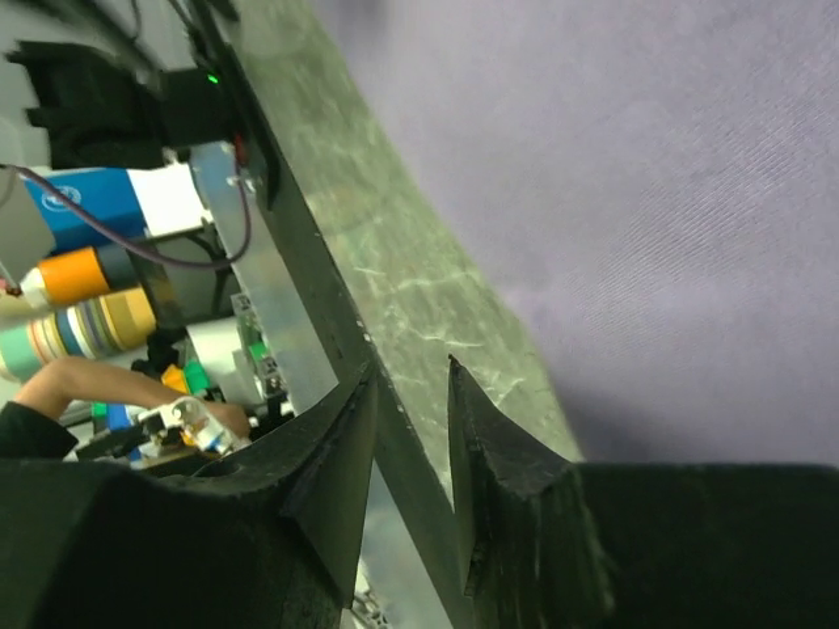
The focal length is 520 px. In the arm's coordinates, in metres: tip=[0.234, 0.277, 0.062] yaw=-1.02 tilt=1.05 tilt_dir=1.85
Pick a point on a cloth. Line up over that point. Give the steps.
Cloth: at (656, 171)
Going straight down, the gripper lands at: (545, 321)
Offset right in the picture: about 0.027 m
Offset up in the picture: about 0.061 m
Picture right, in the arm's axes = (cos(yaw), sin(yaw)) = (cos(-1.02), sin(-1.02)) = (0.523, -0.852)
Picture up, in the arm's axes = (-sin(yaw), cos(yaw)) = (0.852, 0.523)
Move = offset right * picture right + offset up * picture up = 0.027 * (0.523, -0.852) + 0.061 * (0.852, 0.523) = (0.066, 0.009) m
New position = tip + move = (0.234, 0.277) + (0.066, 0.009) = (0.300, 0.286) m
Distance to move = sqrt(0.066^2 + 0.009^2) = 0.067 m
Lined up before the move (within 0.02 m)? 0.067 >= 0.02, so no
